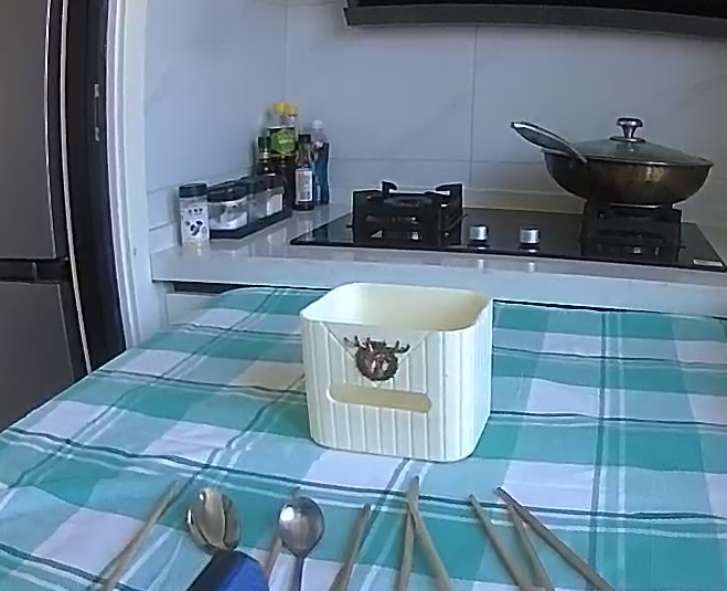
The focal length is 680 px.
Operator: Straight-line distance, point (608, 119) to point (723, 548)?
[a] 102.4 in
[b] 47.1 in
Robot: b
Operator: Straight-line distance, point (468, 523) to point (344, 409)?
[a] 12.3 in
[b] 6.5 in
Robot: b
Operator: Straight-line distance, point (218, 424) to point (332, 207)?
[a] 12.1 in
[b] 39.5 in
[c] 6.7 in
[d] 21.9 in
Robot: b
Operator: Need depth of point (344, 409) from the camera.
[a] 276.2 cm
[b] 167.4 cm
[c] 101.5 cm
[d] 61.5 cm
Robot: d
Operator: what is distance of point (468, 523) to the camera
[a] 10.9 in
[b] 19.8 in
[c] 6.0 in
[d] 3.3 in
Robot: b
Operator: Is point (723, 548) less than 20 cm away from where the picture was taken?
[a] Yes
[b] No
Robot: b
